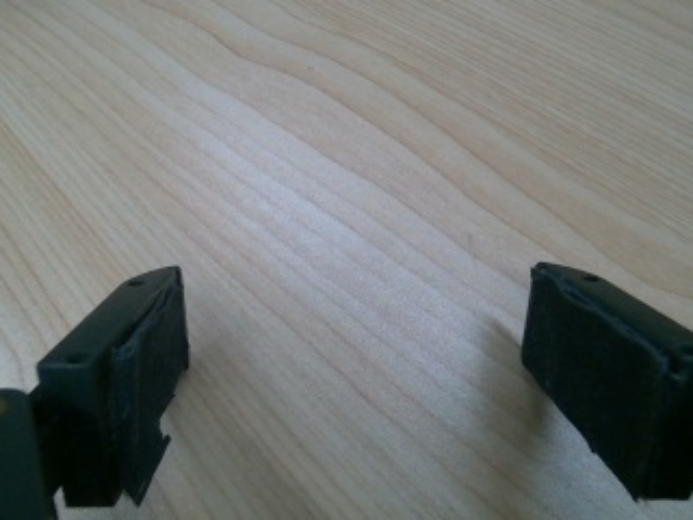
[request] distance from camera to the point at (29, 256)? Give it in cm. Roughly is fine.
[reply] 11 cm
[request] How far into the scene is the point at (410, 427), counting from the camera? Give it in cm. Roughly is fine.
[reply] 10 cm
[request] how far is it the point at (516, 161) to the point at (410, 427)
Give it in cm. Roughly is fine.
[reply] 8 cm
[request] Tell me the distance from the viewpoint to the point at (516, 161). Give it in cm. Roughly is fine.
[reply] 14 cm
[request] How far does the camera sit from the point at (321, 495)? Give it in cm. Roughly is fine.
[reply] 9 cm
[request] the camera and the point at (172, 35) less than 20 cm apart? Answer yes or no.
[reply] Yes
